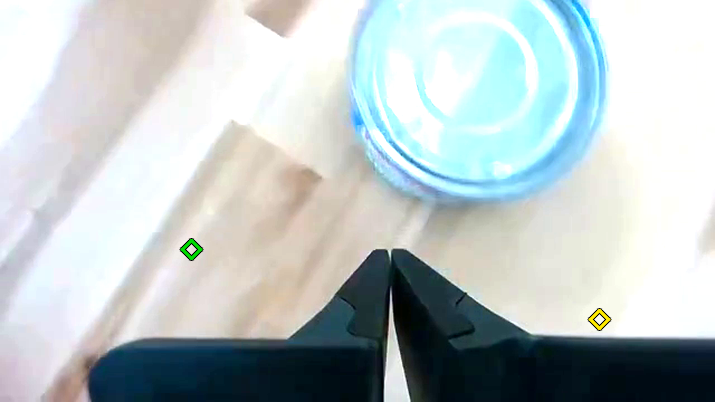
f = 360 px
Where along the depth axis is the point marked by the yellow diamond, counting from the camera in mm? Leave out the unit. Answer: 150
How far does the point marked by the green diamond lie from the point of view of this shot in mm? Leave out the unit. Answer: 142
